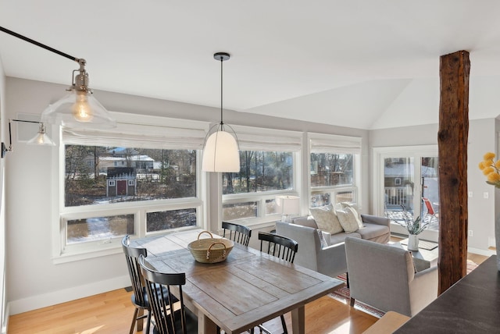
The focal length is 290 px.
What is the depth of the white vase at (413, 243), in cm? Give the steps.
Endpoints: (412, 234), (412, 251)
True size ≈ 22.6 cm
Size in the image = 251 − 234 = 17 px
Depth = focal length × true size ÷ size in the image = 290 × 22.6 ÷ 17 = 385.5 cm
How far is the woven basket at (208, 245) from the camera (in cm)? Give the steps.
Endpoints: (187, 247), (233, 247)
True size ≈ 33.8 cm
Size in the image = 233 − 187 = 46 px
Depth = focal length × true size ÷ size in the image = 290 × 33.8 ÷ 46 = 213.1 cm
